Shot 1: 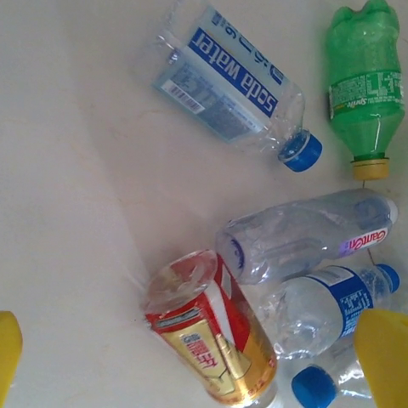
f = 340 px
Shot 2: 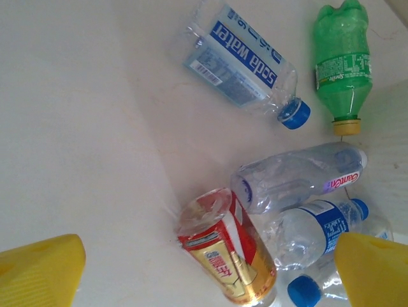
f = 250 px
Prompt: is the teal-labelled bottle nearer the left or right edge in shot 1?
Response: right

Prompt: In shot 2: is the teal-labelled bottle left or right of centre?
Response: right

